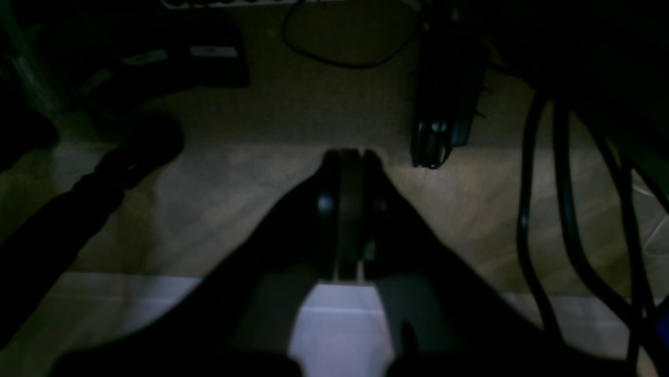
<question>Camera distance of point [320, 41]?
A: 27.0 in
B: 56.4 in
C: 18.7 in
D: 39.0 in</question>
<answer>A</answer>
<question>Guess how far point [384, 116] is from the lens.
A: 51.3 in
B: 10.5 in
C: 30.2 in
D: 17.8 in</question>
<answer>C</answer>
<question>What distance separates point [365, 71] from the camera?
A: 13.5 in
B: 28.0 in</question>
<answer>B</answer>
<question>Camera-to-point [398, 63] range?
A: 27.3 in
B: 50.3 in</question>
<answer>A</answer>
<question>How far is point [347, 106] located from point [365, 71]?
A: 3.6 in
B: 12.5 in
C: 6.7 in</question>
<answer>A</answer>
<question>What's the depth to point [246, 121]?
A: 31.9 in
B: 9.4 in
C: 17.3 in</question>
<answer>A</answer>
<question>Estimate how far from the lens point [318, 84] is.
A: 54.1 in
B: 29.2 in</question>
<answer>B</answer>
